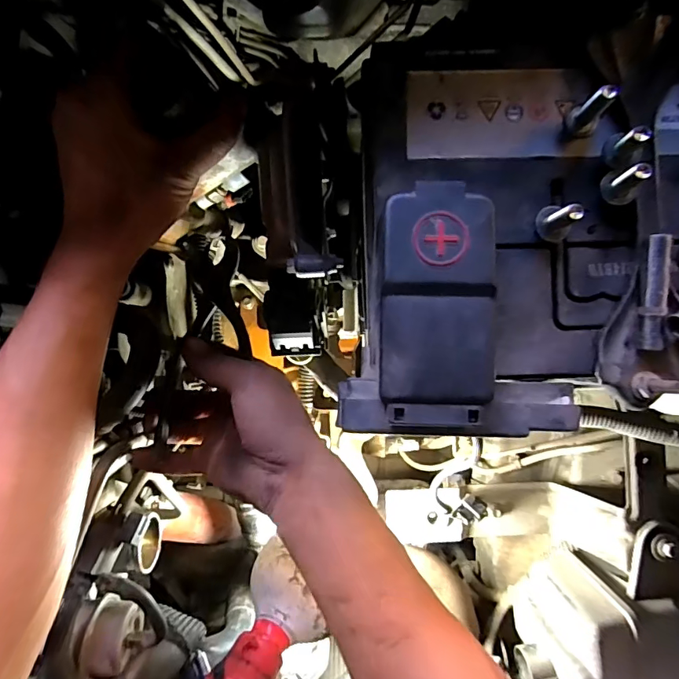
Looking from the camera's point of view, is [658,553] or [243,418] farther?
[658,553]

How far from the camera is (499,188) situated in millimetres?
221

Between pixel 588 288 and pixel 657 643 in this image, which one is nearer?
pixel 588 288

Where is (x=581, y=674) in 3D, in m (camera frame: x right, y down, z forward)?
(0.209, 0.290, 0.403)

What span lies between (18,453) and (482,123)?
268 mm

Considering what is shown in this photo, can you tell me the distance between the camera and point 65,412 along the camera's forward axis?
9.34 inches

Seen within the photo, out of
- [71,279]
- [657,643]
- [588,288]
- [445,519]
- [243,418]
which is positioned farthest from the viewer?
[445,519]

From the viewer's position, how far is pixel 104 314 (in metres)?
0.259

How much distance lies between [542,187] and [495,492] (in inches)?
14.90

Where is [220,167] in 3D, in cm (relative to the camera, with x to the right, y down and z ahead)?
(-7.7, -11.1, 30.1)

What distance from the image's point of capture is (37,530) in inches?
8.65

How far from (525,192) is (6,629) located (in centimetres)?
30.7

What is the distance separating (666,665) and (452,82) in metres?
0.485

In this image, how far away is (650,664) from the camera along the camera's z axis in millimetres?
388

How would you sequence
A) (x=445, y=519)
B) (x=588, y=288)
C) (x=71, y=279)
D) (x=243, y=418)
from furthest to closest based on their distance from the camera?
(x=445, y=519) → (x=243, y=418) → (x=71, y=279) → (x=588, y=288)

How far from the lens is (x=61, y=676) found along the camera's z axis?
1.017 feet

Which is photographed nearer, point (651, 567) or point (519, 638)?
point (651, 567)

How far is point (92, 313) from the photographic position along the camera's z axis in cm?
25.0

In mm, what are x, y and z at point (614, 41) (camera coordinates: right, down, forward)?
(130, -141, 220)

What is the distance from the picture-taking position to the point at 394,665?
242mm

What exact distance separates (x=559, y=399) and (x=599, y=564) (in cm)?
36.8

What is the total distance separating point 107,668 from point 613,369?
0.376 metres

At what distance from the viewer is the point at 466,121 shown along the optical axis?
8.77 inches
